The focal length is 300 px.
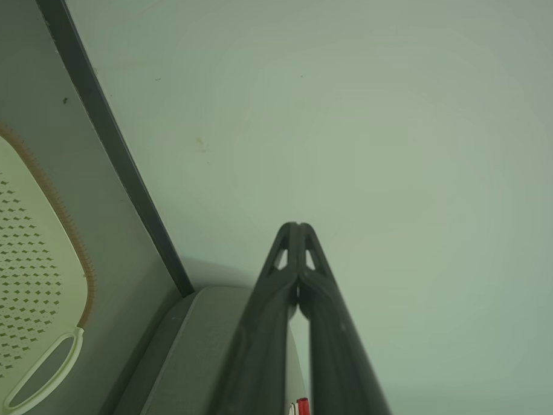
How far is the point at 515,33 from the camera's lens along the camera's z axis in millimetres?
389

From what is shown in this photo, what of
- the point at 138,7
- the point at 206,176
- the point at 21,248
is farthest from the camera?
the point at 206,176

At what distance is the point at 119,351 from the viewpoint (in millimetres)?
631

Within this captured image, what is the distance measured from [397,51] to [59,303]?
1.997 ft

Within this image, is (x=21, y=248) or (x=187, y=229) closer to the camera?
(x=21, y=248)

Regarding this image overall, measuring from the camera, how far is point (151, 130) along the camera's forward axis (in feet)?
1.86

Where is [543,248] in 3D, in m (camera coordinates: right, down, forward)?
(0.537, 0.081, 0.536)

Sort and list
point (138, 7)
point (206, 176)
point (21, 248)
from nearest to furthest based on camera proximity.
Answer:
point (21, 248), point (138, 7), point (206, 176)

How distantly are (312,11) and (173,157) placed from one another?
1.167 feet

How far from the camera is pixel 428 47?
0.43m

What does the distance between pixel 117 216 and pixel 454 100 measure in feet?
2.21

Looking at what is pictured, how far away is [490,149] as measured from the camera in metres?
0.47

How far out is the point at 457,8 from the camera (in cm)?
39.8

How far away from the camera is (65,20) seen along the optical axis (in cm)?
48.8

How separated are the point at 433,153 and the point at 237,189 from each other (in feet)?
1.23

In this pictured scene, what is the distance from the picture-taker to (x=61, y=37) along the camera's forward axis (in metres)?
0.50

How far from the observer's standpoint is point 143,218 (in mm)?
681

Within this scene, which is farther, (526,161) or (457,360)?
(457,360)

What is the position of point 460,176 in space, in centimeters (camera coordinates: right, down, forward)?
(33.1, -5.6, 50.5)

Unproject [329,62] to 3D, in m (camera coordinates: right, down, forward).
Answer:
(0.084, -0.231, 0.467)

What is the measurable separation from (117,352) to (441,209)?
73.7 centimetres

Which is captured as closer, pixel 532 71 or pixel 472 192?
pixel 532 71

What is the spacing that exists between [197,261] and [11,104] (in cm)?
45.3
